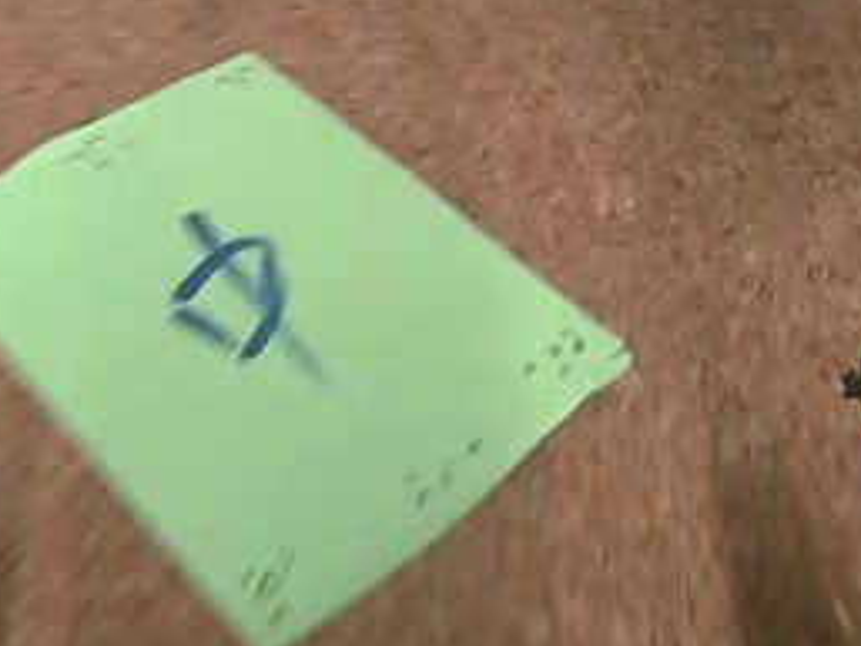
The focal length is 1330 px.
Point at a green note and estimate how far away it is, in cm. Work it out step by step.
Pixel: (289, 349)
Opposite edges: (94, 454), (421, 182)
Size in pixels = sqrt((421 - 94)**2 + (454 - 182)**2) = 425 px
Actual size ~ 5.2 cm
Depth = focal length * actual size / size in pixels = 1330 * 5.2 / 425 = 16.3 cm
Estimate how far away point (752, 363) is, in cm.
14.3
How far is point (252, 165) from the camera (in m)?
0.170
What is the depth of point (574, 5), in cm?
18.4
